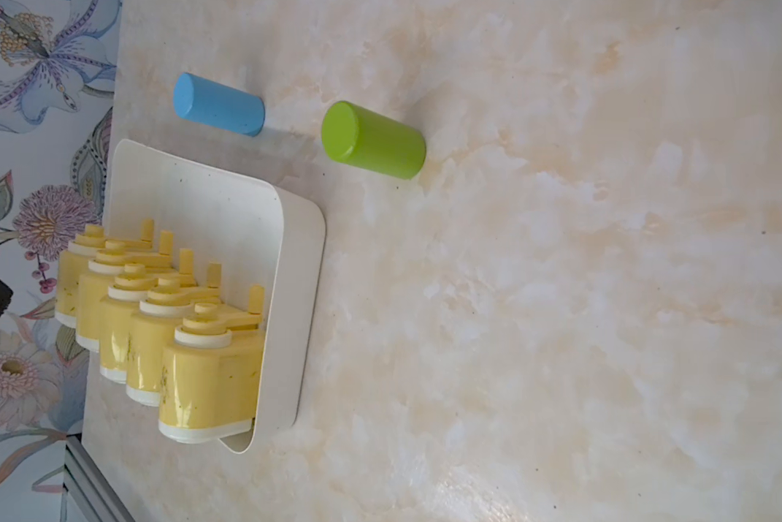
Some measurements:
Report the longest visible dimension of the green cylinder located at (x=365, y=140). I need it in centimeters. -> 6.0 cm
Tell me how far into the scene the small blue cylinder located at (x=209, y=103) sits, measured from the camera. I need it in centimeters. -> 35.3 cm
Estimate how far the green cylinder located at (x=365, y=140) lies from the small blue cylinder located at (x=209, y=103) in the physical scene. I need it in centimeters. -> 17.1 cm
